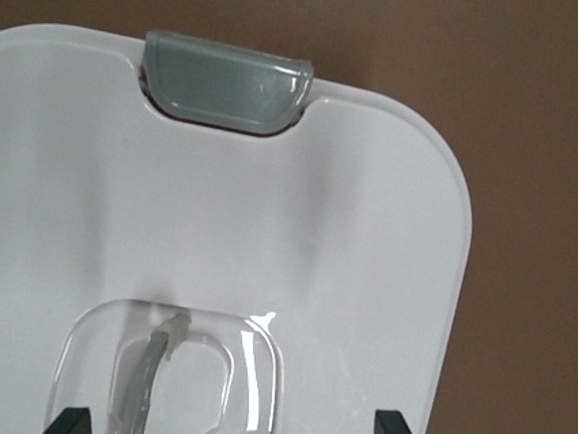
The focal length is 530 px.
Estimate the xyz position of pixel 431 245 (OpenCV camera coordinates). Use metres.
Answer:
(0.060, 0.012, 0.227)

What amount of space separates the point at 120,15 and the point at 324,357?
258mm

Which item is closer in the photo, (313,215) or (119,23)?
(313,215)

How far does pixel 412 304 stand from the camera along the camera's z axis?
22.9 cm

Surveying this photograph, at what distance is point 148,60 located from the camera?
197 mm

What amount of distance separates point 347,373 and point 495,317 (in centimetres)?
22.4

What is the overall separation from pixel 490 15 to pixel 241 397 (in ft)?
1.039

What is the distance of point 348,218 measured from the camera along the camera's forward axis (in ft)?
0.721

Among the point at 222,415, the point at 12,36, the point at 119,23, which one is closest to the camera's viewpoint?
the point at 12,36

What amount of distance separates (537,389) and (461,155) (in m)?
0.198

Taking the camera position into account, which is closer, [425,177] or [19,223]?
[19,223]

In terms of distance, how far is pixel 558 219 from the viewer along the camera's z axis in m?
0.408

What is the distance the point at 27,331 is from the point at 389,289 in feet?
0.496

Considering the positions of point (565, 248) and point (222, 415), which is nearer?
point (222, 415)

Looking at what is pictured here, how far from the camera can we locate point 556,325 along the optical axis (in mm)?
417

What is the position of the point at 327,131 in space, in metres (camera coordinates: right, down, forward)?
(0.015, -0.034, 0.214)

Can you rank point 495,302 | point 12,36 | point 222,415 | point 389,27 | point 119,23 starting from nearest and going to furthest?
point 12,36 → point 222,415 → point 119,23 → point 389,27 → point 495,302

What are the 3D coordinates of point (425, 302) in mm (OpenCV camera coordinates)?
(59, 37, 229)

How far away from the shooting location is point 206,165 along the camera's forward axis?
20.8 cm

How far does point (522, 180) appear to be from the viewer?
40.0 cm

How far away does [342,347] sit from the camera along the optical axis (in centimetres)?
22.7

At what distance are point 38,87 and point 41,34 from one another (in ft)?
0.065

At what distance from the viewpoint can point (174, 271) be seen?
0.698 ft
